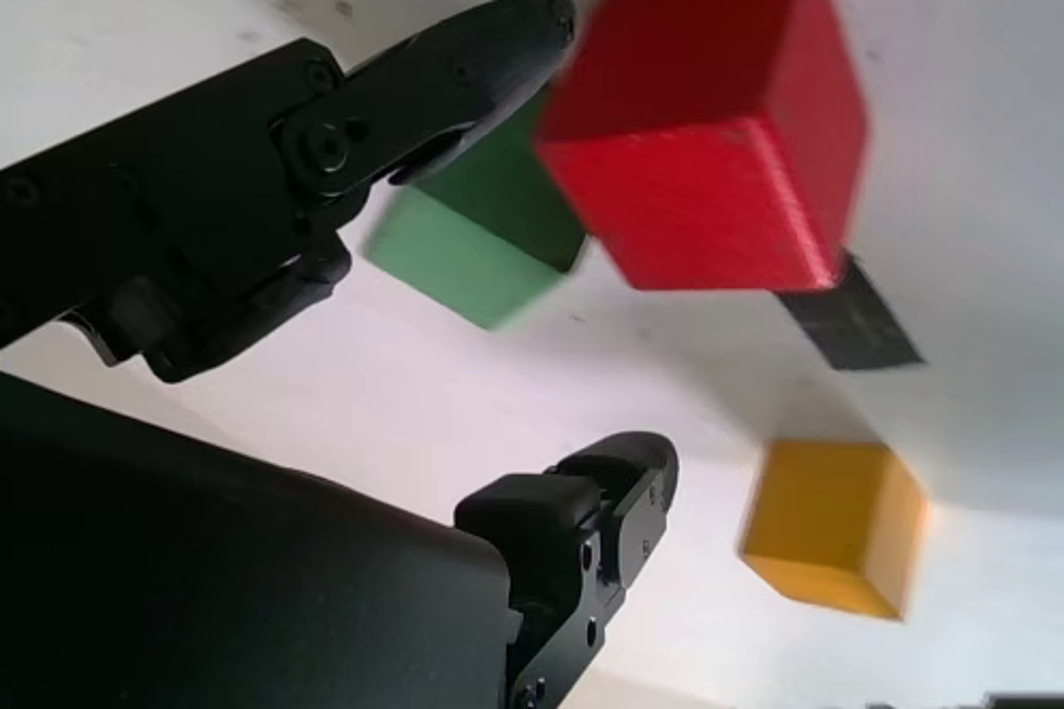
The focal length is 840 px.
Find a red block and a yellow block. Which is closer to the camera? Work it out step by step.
Red block: pixel (703, 131), depth ≈ 14.7 cm
Yellow block: pixel (836, 522), depth ≈ 29.8 cm
Compare the depths: 14.7 < 29.8
Answer: red block
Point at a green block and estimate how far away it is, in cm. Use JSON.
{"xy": [479, 238], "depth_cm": 21.3}
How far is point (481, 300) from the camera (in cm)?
23.6
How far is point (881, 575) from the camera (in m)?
0.292
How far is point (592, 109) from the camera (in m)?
0.165
